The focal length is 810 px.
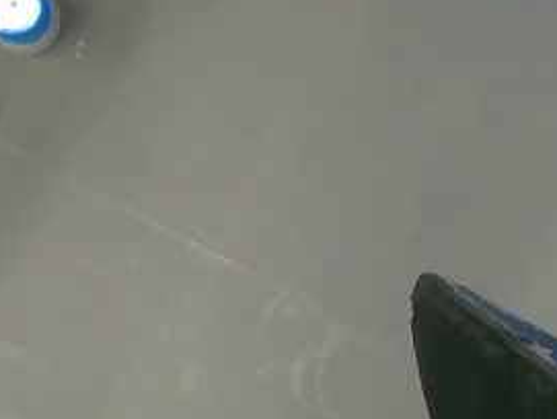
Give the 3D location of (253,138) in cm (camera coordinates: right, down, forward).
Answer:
(-1.3, -3.6, 40.5)

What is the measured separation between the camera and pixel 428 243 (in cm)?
43.1

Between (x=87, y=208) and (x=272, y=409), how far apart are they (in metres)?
0.14

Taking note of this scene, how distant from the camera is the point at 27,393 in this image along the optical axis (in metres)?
0.40

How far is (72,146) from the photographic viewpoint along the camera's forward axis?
38.6cm

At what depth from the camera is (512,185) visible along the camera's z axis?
437 millimetres

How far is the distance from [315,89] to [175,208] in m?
0.09

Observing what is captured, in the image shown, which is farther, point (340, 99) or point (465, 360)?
point (340, 99)

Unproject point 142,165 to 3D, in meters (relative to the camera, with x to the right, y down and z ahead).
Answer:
(-0.067, -0.022, 0.395)

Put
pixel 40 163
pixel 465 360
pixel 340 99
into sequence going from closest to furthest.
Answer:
pixel 465 360
pixel 40 163
pixel 340 99

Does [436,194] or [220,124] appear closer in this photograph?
[220,124]

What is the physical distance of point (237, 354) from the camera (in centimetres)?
41.7

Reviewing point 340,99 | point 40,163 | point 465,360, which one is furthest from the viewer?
point 340,99

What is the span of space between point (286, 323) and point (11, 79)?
0.18 meters

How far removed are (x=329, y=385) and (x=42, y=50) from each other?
0.23 metres

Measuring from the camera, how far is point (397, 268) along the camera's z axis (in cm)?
42.9

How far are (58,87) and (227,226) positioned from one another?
0.11 meters

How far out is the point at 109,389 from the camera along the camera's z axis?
1.332 feet

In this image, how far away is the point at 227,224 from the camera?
40.7 centimetres

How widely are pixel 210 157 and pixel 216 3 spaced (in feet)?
0.25

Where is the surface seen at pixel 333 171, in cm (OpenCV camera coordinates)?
(2.7, -2.0, 41.5)

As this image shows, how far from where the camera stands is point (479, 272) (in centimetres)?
43.9

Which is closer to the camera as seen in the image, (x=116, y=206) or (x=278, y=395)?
(x=116, y=206)
